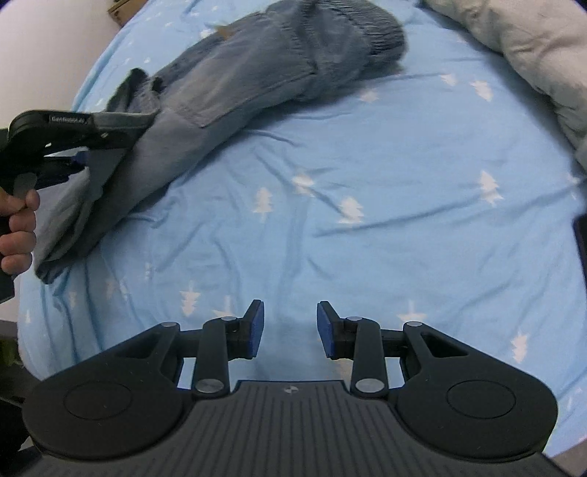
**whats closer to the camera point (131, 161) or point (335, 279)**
Point (335, 279).

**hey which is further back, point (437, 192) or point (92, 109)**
Point (92, 109).

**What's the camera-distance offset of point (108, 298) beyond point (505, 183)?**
~6.9 centimetres.

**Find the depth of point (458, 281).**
~17.4 centimetres.

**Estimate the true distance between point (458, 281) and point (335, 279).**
~9.5 centimetres.

